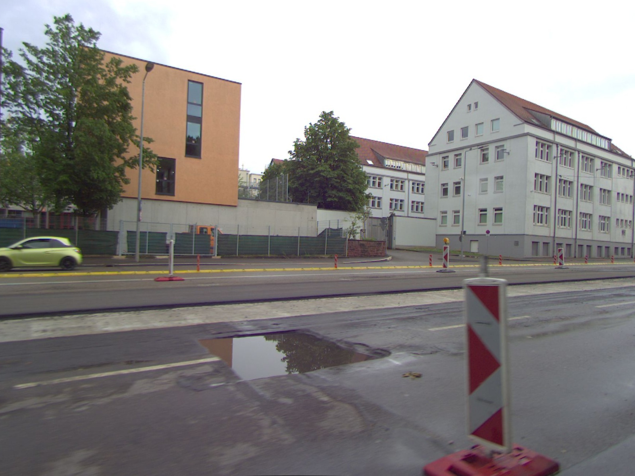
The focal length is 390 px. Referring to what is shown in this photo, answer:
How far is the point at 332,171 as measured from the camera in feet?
161

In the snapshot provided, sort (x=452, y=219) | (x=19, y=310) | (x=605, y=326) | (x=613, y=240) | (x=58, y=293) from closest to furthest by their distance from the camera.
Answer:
(x=19, y=310)
(x=605, y=326)
(x=58, y=293)
(x=452, y=219)
(x=613, y=240)

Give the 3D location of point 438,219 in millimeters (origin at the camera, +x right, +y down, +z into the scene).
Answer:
(17207, -2478, 56851)

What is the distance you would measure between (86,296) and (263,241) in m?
20.5

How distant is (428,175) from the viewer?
5817 cm

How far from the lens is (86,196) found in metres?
21.9

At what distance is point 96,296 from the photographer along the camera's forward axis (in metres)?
8.56

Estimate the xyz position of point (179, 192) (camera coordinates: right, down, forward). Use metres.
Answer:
(-10.99, -3.47, 30.54)

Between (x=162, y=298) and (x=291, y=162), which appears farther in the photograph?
(x=291, y=162)

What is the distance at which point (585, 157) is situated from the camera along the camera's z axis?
2217 inches

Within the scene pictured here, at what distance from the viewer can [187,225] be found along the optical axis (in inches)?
1223

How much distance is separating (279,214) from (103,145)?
16710 mm

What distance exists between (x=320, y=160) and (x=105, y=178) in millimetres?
29538

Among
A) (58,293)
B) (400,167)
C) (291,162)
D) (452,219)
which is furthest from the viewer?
(400,167)

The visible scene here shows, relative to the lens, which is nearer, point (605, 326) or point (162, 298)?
point (605, 326)

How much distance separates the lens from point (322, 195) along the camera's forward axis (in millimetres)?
49793

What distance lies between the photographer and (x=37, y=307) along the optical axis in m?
7.24

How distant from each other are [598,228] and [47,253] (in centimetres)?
6704

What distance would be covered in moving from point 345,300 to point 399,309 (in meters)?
1.55

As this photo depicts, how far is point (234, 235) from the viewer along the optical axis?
2768 cm

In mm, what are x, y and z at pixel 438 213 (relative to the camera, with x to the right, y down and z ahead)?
(17211, -3398, 56873)

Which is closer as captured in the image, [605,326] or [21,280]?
[605,326]

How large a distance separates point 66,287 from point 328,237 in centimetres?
2363
